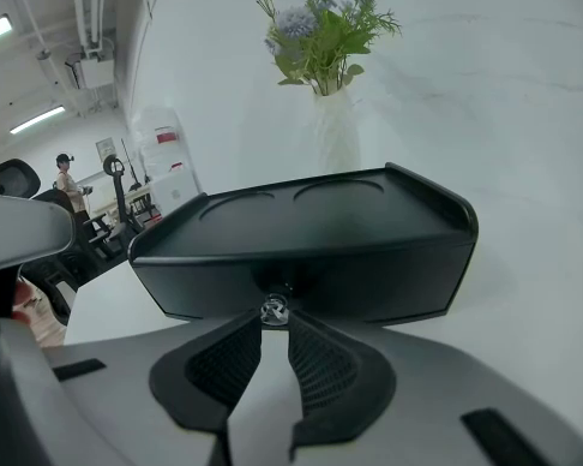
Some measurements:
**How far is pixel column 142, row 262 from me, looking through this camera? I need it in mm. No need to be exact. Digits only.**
111

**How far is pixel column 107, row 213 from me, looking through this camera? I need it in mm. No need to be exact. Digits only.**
1629

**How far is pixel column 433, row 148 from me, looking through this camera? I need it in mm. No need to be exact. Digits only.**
272

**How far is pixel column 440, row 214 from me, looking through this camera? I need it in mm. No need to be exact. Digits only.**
98

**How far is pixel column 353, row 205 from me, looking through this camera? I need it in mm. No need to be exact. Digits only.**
134

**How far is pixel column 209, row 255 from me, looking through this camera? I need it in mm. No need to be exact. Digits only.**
103

